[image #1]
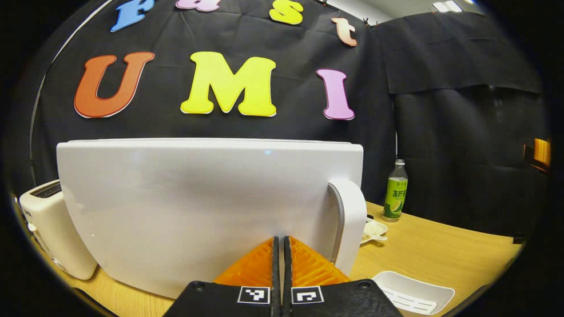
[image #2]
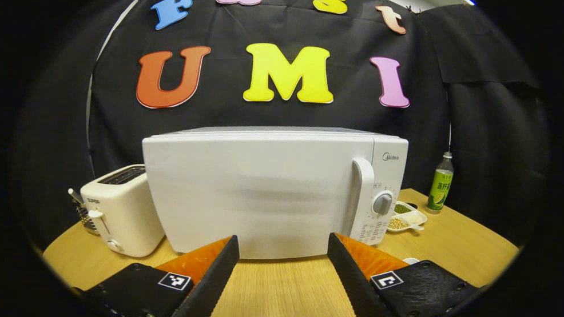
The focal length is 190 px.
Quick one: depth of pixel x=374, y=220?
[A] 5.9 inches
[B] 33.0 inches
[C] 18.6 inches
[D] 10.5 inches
D

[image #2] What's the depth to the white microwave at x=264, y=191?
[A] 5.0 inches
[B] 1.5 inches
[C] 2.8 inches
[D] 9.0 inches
D

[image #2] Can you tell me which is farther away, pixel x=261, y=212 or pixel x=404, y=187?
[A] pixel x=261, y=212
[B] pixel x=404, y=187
B

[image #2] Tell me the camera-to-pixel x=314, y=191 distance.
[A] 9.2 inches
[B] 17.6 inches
A

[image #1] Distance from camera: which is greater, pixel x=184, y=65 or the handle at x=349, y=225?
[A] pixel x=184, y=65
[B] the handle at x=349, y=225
A

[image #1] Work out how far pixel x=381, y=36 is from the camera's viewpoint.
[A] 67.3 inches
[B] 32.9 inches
B

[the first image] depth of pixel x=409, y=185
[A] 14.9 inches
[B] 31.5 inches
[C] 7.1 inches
B

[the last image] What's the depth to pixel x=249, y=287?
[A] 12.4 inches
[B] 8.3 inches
B

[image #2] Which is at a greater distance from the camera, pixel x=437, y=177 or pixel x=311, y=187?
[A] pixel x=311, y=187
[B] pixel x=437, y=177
B

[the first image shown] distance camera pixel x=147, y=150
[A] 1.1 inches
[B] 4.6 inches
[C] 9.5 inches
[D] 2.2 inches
B

